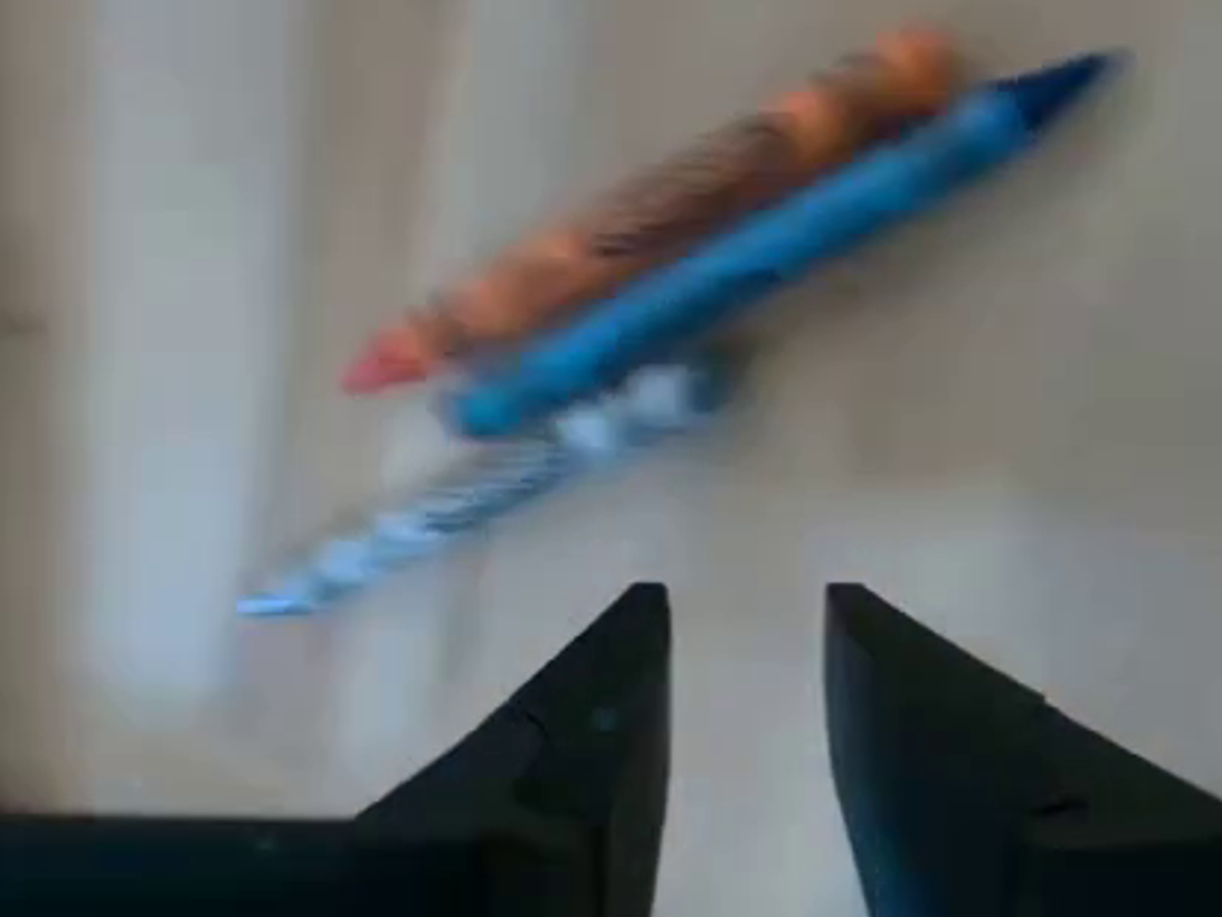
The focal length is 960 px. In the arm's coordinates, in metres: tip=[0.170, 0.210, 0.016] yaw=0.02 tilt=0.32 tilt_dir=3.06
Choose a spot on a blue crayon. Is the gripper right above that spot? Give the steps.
Blue crayon: at (995, 119)
Where the gripper would land: (803, 544)
Offset right in the picture ≈ 0.020 m
Offset up in the picture ≈ 0.056 m
Picture right, in the arm's axes = (cos(yaw), sin(yaw)) = (cos(0.02), sin(0.02)) = (1.000, 0.020)
Picture up, in the arm's axes = (-sin(yaw), cos(yaw)) = (-0.020, 1.000)
Move = offset right · picture right + offset up · picture up = 0.020 · (1.000, 0.020) + 0.056 · (-0.020, 1.000) = (0.019, 0.056) m
Goal = tip + move = (0.170, 0.210) + (0.019, 0.056) = (0.189, 0.266) m
Distance to move = √(0.019² + 0.056²) = 0.059 m
Lined up (within 0.02 m)? 0.059 ≥ 0.02, so no
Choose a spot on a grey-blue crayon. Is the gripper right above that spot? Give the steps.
Grey-blue crayon: at (673, 394)
Where the gripper would land: (803, 544)
Offset right in the picture ≈ -0.018 m
Offset up in the picture ≈ 0.022 m
Picture right, in the arm's axes = (cos(yaw), sin(yaw)) = (cos(0.02), sin(0.02)) = (1.000, 0.020)
Picture up, in the arm's axes = (-sin(yaw), cos(yaw)) = (-0.020, 1.000)
Move = offset right · picture right + offset up · picture up = -0.018 · (1.000, 0.020) + 0.022 · (-0.020, 1.000) = (-0.018, 0.022) m
Goal = tip + move = (0.170, 0.210) + (-0.018, 0.022) = (0.152, 0.232) m
Distance to move = √((-0.018)² + 0.022²) = 0.028 m
Lined up (within 0.02 m)? 0.028 ≥ 0.02, so no
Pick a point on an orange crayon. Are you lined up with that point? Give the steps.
Orange crayon: at (883, 90)
Where the gripper would land: (803, 544)
Offset right in the picture ≈ 0.008 m
Offset up in the picture ≈ 0.059 m
Picture right, in the arm's axes = (cos(yaw), sin(yaw)) = (cos(0.02), sin(0.02)) = (1.000, 0.020)
Picture up, in the arm's axes = (-sin(yaw), cos(yaw)) = (-0.020, 1.000)
Move = offset right · picture right + offset up · picture up = 0.008 · (1.000, 0.020) + 0.059 · (-0.020, 1.000) = (0.007, 0.059) m
Goal = tip + move = (0.170, 0.210) + (0.007, 0.059) = (0.177, 0.269) m
Distance to move = √(0.007² + 0.059²) = 0.059 m
Lined up (within 0.02 m)? 0.059 ≥ 0.02, so no
